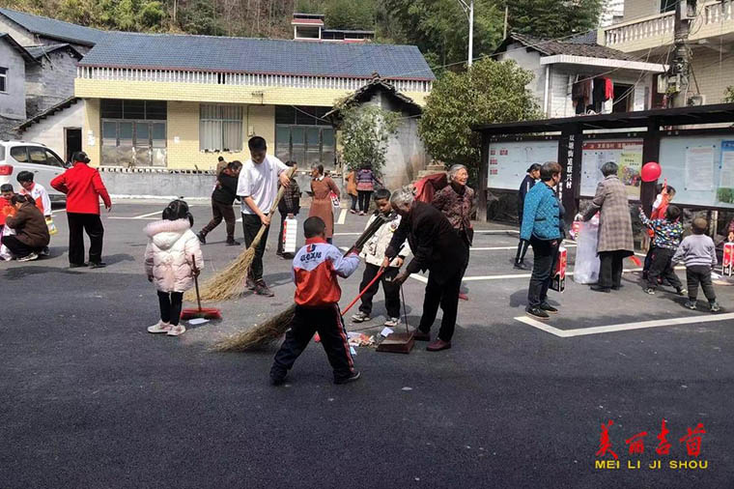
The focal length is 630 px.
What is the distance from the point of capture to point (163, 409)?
14.1ft

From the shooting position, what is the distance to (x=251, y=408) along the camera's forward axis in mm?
4348

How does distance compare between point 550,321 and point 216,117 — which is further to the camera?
point 216,117

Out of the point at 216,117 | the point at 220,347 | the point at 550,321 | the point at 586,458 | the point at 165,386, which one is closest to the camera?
the point at 586,458

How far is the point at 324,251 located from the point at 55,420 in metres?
2.15

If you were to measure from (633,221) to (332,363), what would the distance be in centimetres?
1009

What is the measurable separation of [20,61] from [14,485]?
3203 centimetres

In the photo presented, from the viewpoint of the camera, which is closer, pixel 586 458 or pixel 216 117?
pixel 586 458

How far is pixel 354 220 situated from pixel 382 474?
1366cm

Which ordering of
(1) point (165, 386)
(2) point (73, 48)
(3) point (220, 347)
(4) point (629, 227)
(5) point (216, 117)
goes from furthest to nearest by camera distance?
(2) point (73, 48) → (5) point (216, 117) → (4) point (629, 227) → (3) point (220, 347) → (1) point (165, 386)

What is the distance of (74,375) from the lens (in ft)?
16.2

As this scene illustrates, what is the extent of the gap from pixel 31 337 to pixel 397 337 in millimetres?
3446

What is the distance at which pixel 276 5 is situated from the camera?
2093 inches

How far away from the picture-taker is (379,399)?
15.0ft

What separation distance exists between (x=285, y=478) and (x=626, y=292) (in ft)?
21.6

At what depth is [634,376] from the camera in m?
5.18

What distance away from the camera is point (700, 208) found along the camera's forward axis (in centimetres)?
1062

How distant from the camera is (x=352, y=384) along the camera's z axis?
4.86 m

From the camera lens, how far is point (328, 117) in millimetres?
24375

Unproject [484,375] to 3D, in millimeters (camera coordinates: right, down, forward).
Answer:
(964, 1076, 5141)

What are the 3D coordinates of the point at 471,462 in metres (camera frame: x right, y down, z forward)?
(0.61, 1.27, 3.64)

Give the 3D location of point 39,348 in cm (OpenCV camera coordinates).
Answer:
(-293, 93, 559)

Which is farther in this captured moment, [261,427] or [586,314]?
[586,314]
